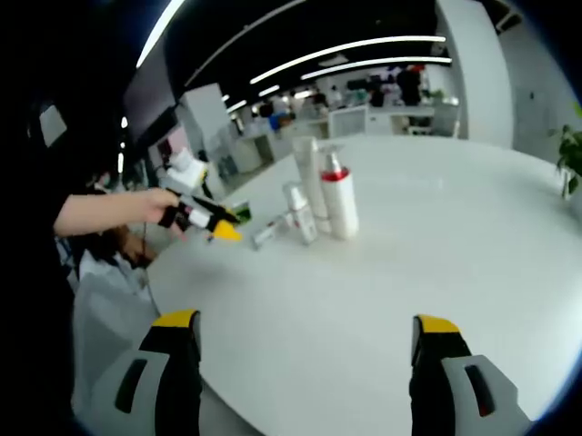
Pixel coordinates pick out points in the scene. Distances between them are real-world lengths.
<question>Work out how far the point at (x=366, y=322) is from the point at (x=331, y=170).</question>
<answer>Estimated: 219 millimetres.</answer>
<question>Say which is nearer to the lens: the point at (x=432, y=111) or the point at (x=253, y=102).</question>
<answer>The point at (x=432, y=111) is nearer.</answer>
<question>Please tell me the depth of the point at (x=331, y=170) as seen from the camera.</question>
<answer>280 millimetres.</answer>
<question>what is distance between the point at (x=319, y=135) and the point at (x=458, y=155)</question>
<answer>2309 millimetres or so.</answer>
<question>Where along the depth axis is the point at (x=319, y=135), counting from the camera?</question>
<answer>2549 millimetres.</answer>
